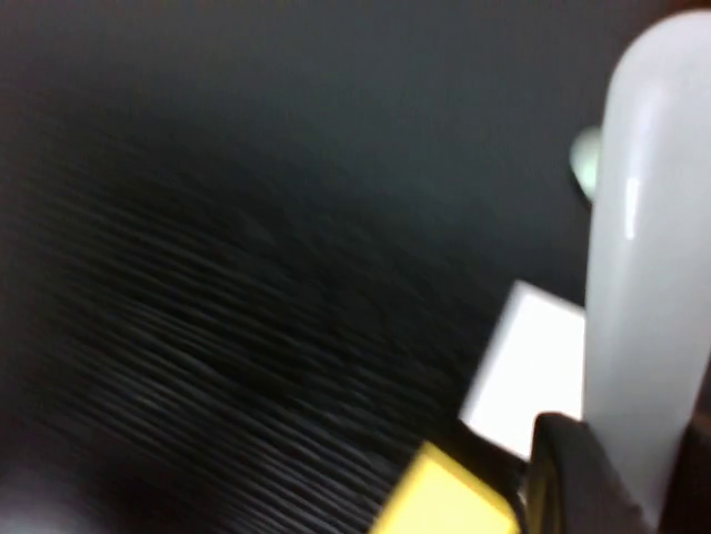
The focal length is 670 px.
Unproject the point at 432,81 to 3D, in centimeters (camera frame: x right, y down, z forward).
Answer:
(3.1, -7.8, 26.4)

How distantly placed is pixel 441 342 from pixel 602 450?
0.520 ft

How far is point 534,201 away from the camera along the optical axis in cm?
25.7

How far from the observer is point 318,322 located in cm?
26.2

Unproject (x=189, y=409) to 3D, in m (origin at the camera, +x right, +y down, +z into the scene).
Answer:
(-0.064, 0.050, 0.265)

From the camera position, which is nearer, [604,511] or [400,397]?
[604,511]

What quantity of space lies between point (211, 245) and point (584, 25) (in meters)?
0.17

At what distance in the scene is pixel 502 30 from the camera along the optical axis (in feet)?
0.86

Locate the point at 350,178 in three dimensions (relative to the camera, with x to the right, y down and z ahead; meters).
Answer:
(-0.001, -0.040, 0.263)

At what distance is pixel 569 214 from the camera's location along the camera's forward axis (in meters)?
0.26

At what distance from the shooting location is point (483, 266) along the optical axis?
258 millimetres

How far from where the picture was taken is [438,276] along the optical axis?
10.20 inches

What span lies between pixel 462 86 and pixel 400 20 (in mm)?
36

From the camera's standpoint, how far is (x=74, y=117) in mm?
278

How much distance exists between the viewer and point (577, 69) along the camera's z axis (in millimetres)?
259

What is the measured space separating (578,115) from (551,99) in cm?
1.2

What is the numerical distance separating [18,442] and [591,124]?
257 mm

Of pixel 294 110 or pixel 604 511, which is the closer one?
pixel 604 511

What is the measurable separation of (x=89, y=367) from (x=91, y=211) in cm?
6.3

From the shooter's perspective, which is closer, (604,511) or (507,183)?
(604,511)

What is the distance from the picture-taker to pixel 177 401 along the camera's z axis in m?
0.27
